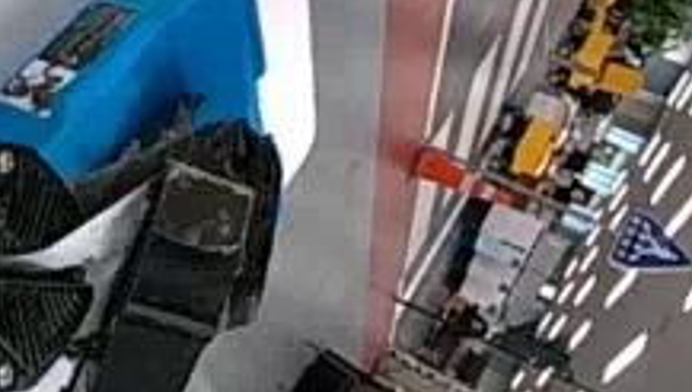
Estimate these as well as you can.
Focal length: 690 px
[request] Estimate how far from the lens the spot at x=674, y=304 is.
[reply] 250.1 inches
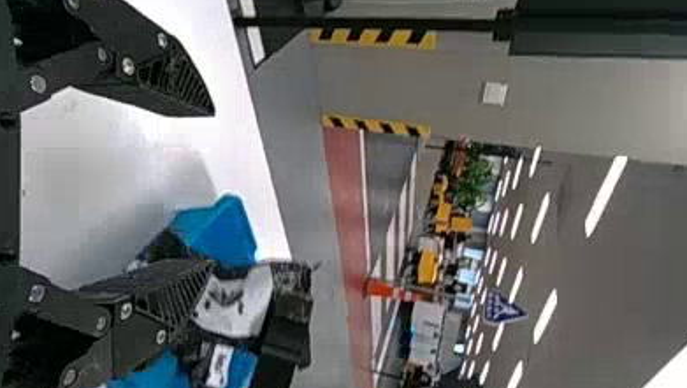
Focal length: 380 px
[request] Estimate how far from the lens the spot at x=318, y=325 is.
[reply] 141.0 inches
